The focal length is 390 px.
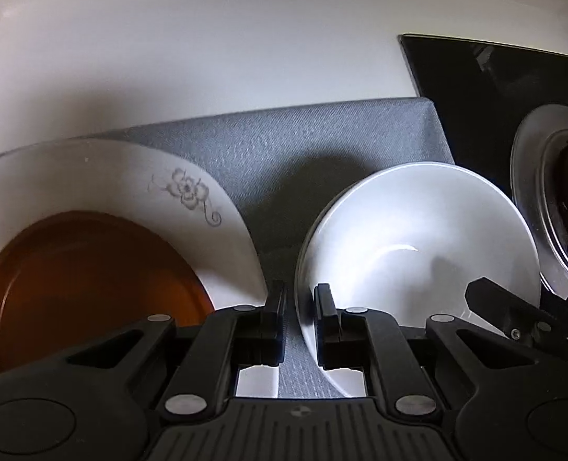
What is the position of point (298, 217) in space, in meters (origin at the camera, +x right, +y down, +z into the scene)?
(0.008, -0.007, 0.224)

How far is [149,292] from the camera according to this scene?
189 mm

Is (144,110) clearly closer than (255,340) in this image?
No

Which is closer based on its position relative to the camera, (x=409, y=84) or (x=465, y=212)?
(x=465, y=212)

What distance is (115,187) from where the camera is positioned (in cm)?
17.9

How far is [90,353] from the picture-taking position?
2.99 inches

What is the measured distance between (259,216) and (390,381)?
0.517ft

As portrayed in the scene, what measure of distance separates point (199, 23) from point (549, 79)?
1.080 feet

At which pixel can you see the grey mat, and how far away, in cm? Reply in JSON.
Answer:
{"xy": [305, 143], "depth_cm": 23.5}

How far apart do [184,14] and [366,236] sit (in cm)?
20.7

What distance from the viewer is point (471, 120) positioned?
26.9cm

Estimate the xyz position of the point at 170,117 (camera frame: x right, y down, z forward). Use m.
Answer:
(-0.071, -0.069, 0.230)

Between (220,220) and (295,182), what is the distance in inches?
2.42

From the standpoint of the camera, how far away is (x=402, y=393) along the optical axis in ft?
0.213

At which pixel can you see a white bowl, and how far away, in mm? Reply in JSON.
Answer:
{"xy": [415, 246], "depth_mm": 192}

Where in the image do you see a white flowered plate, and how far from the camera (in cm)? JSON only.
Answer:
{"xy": [96, 174], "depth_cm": 17.7}

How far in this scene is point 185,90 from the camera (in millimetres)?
236

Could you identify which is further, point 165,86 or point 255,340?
point 165,86

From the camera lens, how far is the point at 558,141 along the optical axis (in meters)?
0.279

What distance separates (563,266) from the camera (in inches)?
9.76

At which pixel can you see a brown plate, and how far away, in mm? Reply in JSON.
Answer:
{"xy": [87, 283], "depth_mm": 187}
